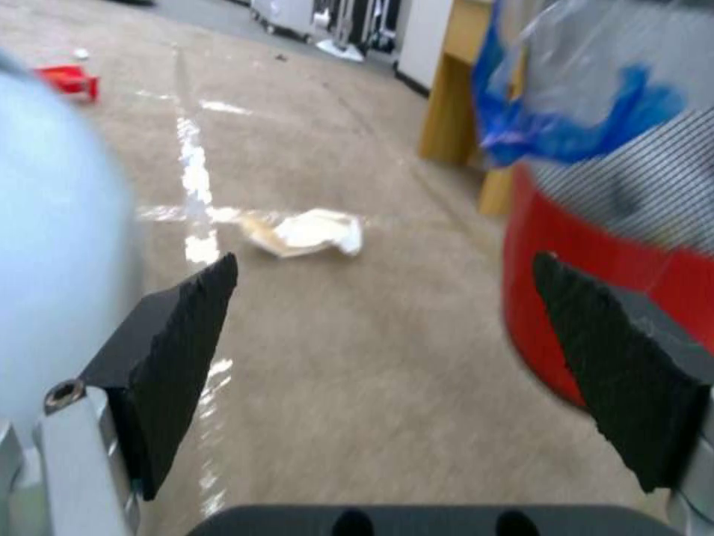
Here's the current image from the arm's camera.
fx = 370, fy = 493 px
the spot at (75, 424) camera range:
63 millimeters
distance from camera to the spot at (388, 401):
457 millimeters
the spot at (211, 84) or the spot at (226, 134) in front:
The spot at (226, 134)
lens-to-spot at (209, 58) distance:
1575 millimeters
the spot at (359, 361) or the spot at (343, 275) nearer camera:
The spot at (359, 361)
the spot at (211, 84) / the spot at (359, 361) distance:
1116 millimeters
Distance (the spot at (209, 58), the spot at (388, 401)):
1533 millimeters
